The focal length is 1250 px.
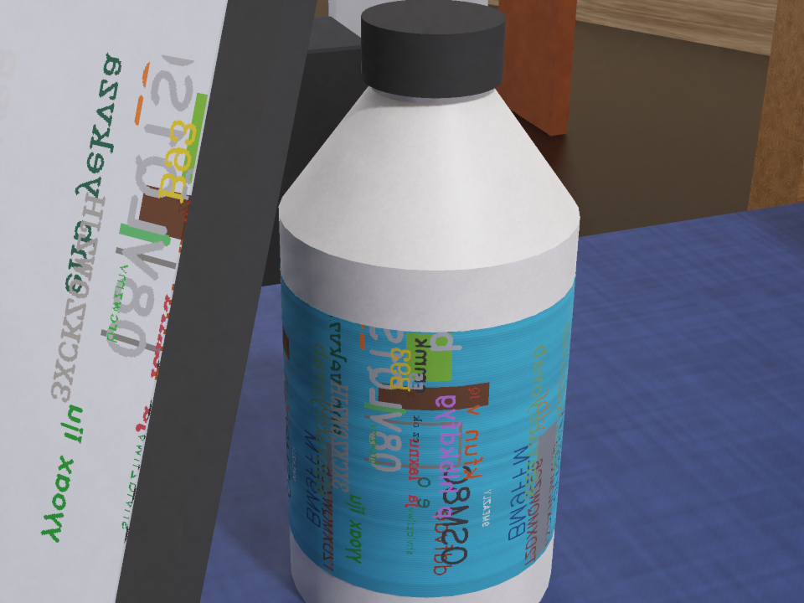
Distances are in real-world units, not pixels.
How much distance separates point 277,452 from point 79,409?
18.6cm

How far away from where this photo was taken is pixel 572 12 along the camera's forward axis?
3.05 metres

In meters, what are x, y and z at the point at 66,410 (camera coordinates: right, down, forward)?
(-0.049, 0.016, 0.183)

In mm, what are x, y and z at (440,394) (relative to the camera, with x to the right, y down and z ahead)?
(8, 20, 262)

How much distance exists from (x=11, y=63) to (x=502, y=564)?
16.1cm

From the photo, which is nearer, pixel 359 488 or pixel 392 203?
pixel 392 203

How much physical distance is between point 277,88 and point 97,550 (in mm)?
71

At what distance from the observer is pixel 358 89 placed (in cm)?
170.2

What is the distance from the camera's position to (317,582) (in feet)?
0.98

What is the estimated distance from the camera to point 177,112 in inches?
6.85

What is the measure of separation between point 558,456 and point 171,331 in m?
0.14

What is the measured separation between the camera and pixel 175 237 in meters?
0.17

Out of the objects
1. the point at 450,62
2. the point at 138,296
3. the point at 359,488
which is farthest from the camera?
the point at 359,488

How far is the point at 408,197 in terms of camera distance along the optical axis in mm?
252

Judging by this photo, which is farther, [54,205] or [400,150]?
[400,150]

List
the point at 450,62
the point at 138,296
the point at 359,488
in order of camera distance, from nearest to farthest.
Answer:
the point at 138,296, the point at 450,62, the point at 359,488

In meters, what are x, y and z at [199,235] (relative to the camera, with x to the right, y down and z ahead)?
(-0.028, -0.009, 0.173)

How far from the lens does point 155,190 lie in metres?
0.18

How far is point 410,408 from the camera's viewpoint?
0.26 m

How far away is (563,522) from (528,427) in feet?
0.23

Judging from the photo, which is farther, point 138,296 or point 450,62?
point 450,62

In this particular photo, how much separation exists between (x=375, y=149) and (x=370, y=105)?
0.035 ft

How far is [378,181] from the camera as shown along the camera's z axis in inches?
10.01
